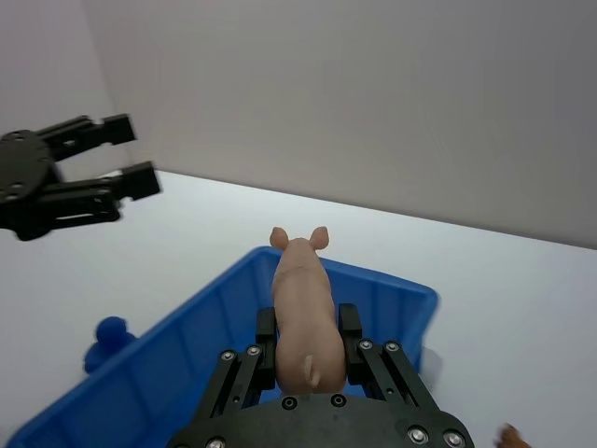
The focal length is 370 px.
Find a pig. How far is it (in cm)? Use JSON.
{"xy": [300, 281], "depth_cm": 16.2}
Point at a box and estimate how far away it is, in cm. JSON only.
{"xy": [178, 337], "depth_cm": 29.2}
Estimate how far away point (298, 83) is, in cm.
56.8
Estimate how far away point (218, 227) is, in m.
0.574
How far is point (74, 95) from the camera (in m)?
0.762
